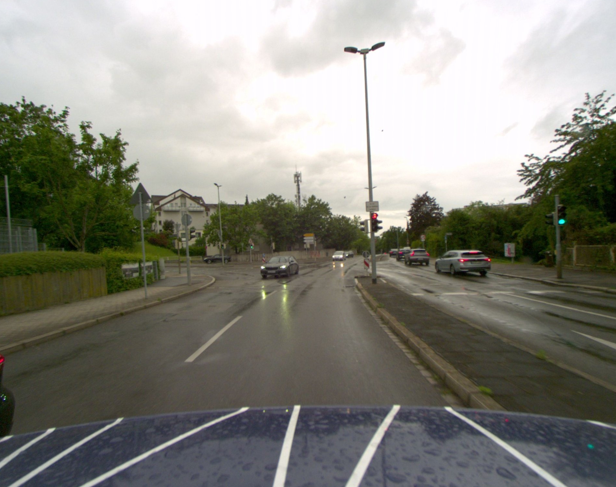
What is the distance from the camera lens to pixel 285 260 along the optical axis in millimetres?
22117

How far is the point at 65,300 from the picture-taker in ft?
31.2

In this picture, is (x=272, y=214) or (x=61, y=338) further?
(x=272, y=214)

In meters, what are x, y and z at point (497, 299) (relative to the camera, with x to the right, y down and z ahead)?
(6.22, 1.86, 9.86)

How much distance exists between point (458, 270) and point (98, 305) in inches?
669

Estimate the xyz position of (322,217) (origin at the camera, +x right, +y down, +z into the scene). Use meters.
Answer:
(2.93, -5.51, 64.22)

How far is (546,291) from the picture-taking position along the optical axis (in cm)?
1113

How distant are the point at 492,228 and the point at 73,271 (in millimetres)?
43102

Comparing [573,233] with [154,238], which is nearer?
[573,233]

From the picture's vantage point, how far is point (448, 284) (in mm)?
14045

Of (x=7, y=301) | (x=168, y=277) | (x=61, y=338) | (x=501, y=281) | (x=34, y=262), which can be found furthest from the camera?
(x=168, y=277)

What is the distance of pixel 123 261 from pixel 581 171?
28640 millimetres

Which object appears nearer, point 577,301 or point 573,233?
point 577,301

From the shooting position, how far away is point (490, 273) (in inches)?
617

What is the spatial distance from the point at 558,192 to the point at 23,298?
29.6m

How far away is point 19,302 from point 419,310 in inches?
435

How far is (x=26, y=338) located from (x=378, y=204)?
39.3ft

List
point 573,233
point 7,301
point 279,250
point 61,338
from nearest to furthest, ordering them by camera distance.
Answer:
point 61,338 < point 7,301 < point 573,233 < point 279,250

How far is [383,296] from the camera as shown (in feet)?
33.2

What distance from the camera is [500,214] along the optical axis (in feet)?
133

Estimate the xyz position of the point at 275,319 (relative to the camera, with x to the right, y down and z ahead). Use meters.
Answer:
(-0.85, 1.98, 7.51)

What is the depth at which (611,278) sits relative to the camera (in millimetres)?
12578

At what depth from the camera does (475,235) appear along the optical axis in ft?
125
